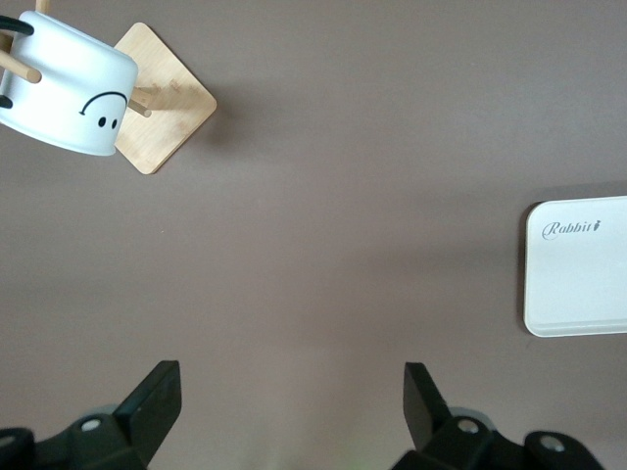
Checking: how far is the spot at pixel (522,17) from the spot at pixel (292,150) (cm)?
Answer: 37.7 cm
How far away from the viewer does the spot at pixel (589,178) sit (cm)?
Answer: 57.1 cm
For the spot at pixel (28,33) and the spot at pixel (571,405), which is farther from the camera?
Answer: The spot at pixel (571,405)
